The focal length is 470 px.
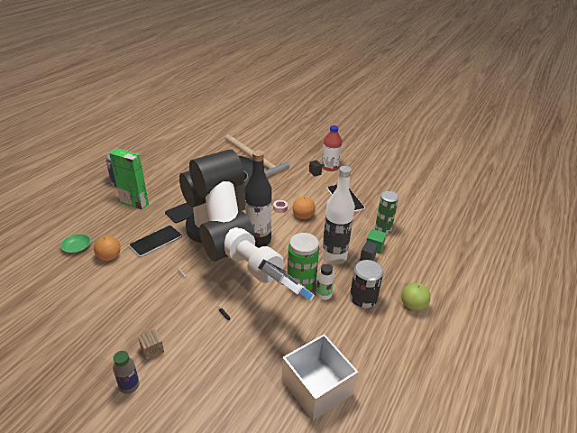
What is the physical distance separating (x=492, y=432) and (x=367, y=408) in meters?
0.260

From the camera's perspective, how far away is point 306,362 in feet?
3.538

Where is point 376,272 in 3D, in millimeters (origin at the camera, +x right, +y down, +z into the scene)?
(221, 141, 1184)

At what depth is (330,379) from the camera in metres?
1.062

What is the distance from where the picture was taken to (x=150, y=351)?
3.535 ft

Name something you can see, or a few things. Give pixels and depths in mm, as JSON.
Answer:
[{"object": "bottle", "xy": [259, 201], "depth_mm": 1306}, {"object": "can", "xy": [386, 211], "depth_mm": 1419}]

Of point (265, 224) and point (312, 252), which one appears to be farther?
point (265, 224)

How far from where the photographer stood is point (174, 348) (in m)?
1.116

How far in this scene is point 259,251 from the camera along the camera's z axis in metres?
1.102

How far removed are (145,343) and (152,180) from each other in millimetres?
740

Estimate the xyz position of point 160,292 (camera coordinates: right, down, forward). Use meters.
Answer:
(-0.341, 0.202, 1.253)

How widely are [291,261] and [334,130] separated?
2.110 ft

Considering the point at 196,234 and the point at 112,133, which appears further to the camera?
the point at 112,133

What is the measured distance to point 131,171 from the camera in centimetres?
144.8

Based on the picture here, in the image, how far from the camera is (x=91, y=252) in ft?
4.488

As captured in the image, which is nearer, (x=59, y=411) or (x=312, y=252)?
(x=59, y=411)

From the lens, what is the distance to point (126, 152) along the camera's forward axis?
1446 millimetres

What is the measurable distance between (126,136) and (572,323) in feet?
5.464
